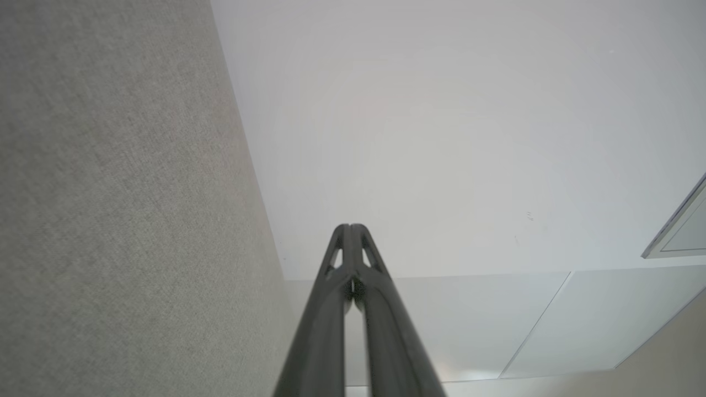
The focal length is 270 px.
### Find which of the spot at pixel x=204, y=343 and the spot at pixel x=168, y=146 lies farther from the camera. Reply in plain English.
The spot at pixel x=204, y=343 is deeper.

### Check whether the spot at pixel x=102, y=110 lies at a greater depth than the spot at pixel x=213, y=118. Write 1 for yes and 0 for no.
0

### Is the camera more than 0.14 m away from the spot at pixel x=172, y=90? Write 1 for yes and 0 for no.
1

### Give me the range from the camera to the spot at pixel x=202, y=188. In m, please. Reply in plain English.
0.258 m.

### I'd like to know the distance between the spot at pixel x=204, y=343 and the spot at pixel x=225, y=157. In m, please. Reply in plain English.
Approximately 0.194 m.

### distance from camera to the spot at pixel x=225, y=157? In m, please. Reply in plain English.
Maybe 0.311 m.

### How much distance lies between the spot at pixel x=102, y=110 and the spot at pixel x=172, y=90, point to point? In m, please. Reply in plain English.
Somewhere around 0.077 m.

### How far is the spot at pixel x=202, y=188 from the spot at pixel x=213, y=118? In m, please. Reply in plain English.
The distance is about 0.083 m.

